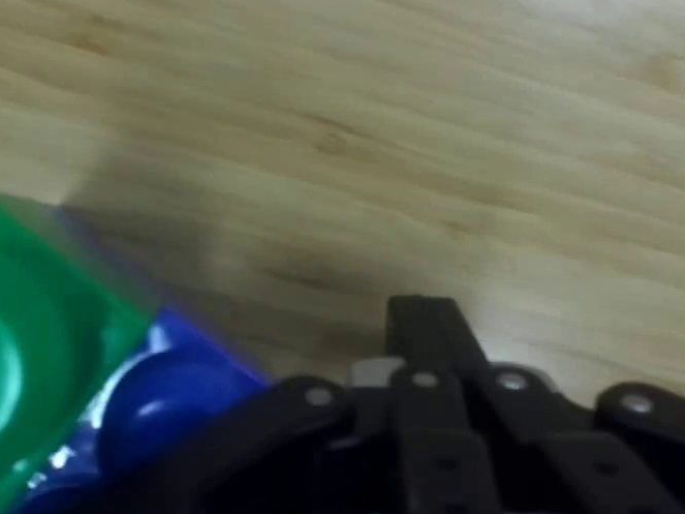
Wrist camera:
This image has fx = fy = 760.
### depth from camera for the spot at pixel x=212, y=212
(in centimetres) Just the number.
17.7

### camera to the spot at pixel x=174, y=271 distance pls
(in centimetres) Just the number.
17.6

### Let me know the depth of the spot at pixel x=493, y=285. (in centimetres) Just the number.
19.0

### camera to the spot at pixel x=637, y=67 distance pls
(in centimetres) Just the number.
19.5

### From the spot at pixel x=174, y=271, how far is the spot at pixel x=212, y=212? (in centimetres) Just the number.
1.6

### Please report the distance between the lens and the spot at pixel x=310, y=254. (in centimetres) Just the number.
18.2

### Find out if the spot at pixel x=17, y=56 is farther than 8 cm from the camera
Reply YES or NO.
YES

